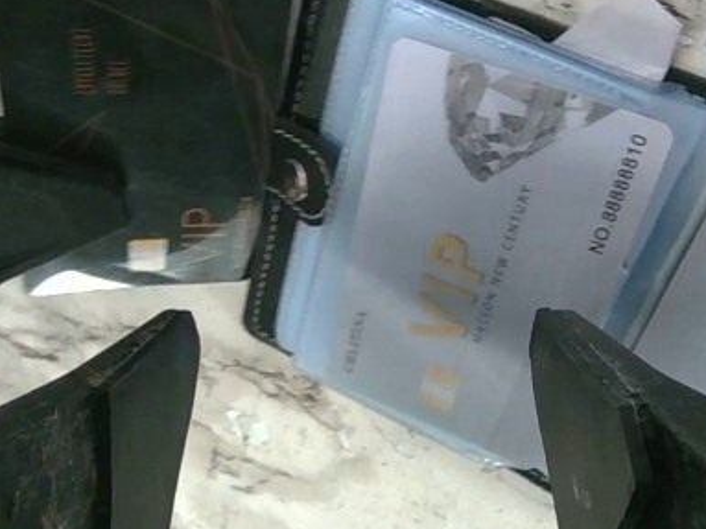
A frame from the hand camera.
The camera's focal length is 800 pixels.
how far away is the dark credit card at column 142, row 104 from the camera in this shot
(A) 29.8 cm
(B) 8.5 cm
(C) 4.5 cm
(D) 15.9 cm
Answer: D
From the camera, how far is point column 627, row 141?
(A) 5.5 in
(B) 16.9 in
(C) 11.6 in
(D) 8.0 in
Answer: A
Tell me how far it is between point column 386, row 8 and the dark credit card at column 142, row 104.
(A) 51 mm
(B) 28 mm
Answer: A
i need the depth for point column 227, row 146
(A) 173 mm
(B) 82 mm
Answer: A
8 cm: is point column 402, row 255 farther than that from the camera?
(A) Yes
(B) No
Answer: A
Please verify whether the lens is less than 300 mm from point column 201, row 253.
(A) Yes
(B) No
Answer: A
